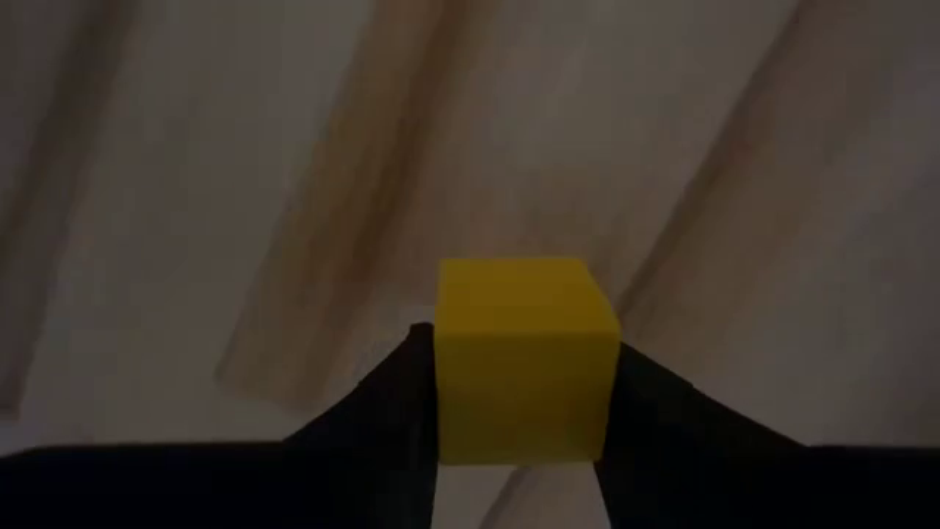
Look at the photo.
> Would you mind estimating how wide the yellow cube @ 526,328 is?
Just about 0.031 meters.
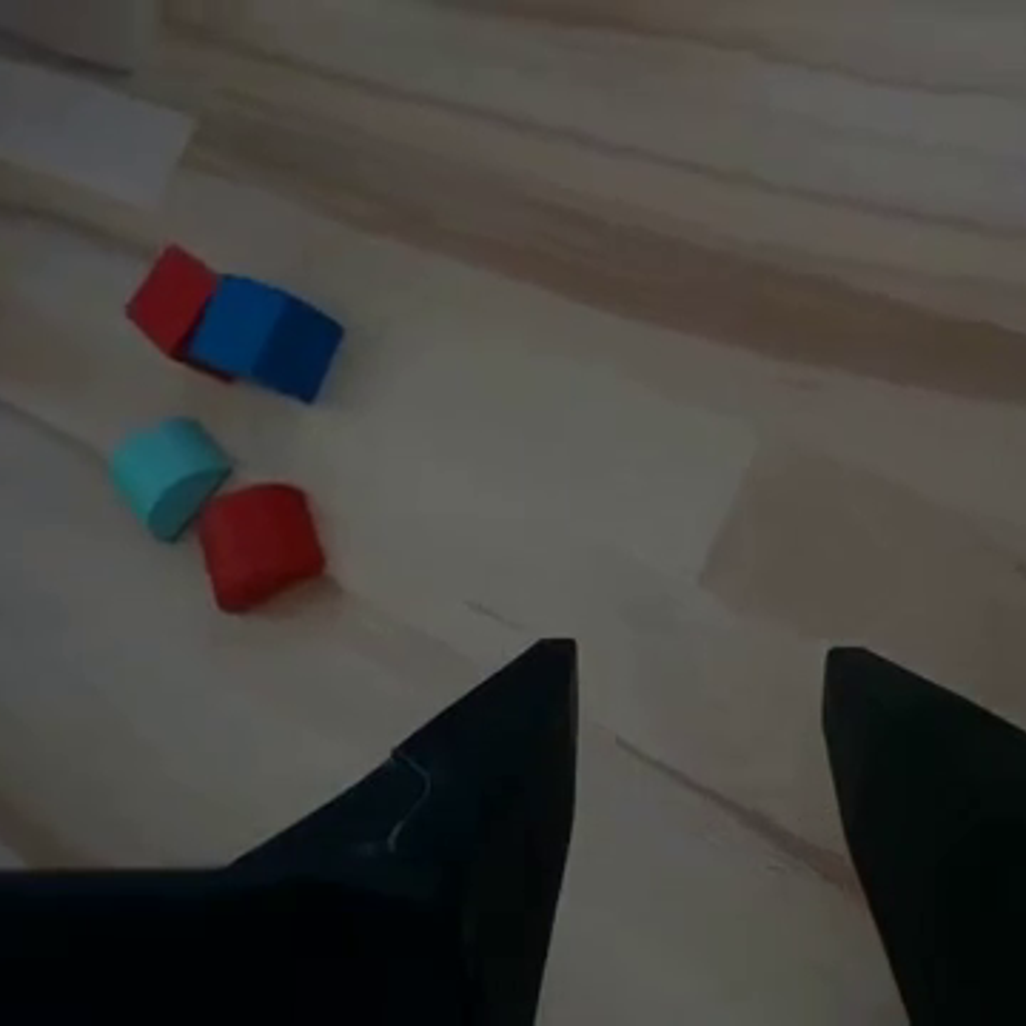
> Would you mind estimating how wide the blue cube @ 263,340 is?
Just about 0.040 meters.
